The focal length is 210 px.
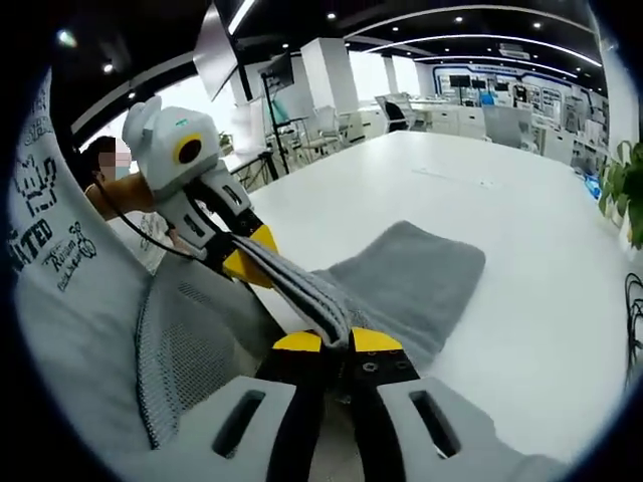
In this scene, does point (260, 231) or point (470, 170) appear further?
point (470, 170)

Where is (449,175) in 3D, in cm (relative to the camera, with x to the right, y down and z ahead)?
(35.5, -18.0, 55.0)

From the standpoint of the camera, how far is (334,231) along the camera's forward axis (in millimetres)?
447

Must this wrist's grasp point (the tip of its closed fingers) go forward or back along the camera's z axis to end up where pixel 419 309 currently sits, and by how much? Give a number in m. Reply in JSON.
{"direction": "forward", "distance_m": 0.112}

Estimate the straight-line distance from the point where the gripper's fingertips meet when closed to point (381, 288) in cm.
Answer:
16.8

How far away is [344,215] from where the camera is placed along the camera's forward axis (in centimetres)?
48.7

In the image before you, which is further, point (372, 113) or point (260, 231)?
point (372, 113)

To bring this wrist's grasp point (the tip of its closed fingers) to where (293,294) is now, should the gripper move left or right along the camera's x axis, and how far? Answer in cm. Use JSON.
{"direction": "left", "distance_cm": 3.5}

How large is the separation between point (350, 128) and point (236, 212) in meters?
4.145

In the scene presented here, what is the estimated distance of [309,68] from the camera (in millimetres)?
3659

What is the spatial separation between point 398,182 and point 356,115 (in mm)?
3803

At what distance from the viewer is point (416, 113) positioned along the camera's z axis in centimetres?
260.9

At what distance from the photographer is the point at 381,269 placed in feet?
1.021

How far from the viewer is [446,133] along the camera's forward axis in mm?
2324

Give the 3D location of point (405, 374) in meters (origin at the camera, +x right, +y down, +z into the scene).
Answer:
(0.027, 0.051, 0.062)

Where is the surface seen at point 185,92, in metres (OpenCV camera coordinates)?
(-3.063, -2.985, 2.879)

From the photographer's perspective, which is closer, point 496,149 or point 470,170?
point 470,170

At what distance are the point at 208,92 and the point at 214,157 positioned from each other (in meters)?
1.148

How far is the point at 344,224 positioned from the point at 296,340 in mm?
377

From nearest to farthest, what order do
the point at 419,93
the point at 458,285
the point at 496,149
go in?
the point at 458,285, the point at 496,149, the point at 419,93

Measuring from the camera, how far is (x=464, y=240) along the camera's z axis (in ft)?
1.085

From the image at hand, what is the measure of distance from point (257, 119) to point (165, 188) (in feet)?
2.644

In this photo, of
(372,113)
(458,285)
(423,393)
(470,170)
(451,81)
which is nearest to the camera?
(423,393)

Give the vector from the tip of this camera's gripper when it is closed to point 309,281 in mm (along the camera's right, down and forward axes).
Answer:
(-26, -24, 14)

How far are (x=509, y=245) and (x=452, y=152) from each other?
0.591 m

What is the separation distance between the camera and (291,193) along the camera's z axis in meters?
0.675

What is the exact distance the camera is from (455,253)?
0.295 meters
